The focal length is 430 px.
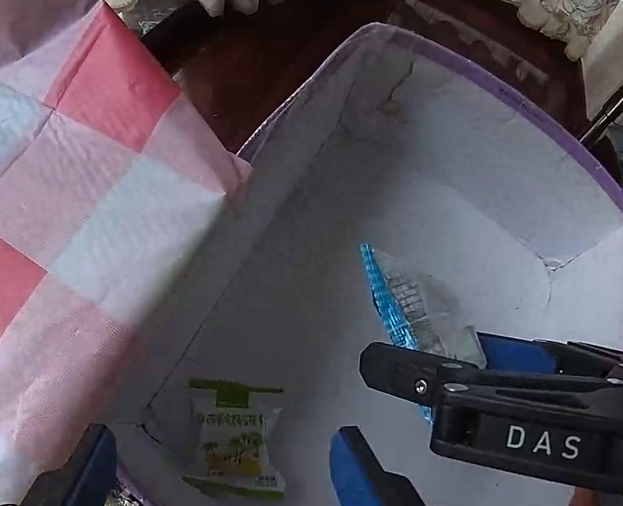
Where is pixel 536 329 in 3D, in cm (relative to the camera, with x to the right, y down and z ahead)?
(19.4, 5.5, 32.6)

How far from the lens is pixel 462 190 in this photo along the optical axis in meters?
0.35

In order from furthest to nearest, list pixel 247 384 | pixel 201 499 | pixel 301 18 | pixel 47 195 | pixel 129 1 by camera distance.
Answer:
1. pixel 301 18
2. pixel 129 1
3. pixel 247 384
4. pixel 201 499
5. pixel 47 195

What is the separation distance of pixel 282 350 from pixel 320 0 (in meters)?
1.42

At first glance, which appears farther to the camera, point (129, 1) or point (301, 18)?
point (301, 18)

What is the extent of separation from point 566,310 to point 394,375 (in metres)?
0.25

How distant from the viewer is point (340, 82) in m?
0.27

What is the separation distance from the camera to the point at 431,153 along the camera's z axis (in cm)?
34.4

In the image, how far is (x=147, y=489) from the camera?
130mm

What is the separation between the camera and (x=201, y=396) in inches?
9.16

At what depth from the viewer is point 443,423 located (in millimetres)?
114

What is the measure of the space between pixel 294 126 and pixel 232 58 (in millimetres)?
978

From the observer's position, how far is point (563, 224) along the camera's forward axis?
31.8 cm

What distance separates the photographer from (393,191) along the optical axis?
34.6 centimetres

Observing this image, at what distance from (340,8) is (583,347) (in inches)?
57.04

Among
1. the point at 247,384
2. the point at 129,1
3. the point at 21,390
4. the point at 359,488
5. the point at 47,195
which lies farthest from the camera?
the point at 129,1

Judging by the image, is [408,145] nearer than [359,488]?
No

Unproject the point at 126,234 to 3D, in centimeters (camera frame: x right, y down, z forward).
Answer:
(-6.3, -0.7, 13.8)

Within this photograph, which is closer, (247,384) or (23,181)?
(23,181)

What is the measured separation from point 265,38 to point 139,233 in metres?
1.18

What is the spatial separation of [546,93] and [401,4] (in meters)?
0.66

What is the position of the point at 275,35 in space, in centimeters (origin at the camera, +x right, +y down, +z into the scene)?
(-7.3, -64.9, 116.3)

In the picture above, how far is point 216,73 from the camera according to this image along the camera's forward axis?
1.04 m
